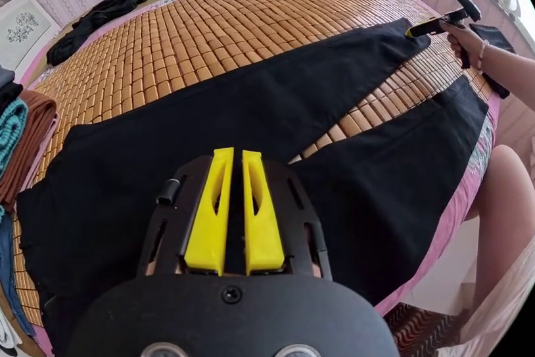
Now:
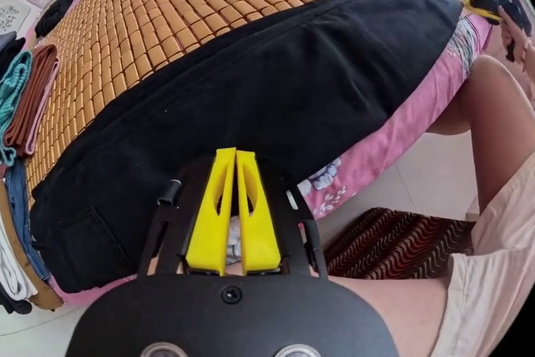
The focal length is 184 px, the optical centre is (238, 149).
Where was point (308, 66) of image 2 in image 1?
[341, 236]
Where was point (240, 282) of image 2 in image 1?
on the gripper
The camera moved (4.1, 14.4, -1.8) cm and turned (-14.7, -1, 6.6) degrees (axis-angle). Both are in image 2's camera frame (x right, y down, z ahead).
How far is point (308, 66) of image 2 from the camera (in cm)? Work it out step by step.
Same point in image 1: (341, 236)
Lens distortion: too large to triangulate
Depth ≈ 21.4 cm
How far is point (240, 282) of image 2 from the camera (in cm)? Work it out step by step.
Same point in image 1: it moves with the camera, so can't triangulate
Depth ≈ 4.9 cm
